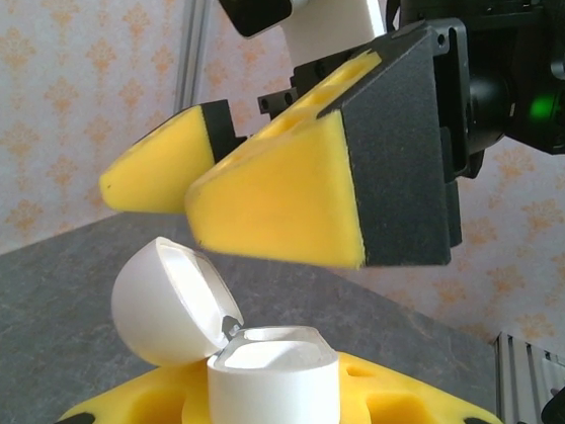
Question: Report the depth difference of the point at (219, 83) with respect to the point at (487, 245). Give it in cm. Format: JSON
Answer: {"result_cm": 15}

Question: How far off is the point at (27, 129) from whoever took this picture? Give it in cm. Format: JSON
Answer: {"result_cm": 58}

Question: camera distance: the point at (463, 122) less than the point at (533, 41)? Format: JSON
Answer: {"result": true}

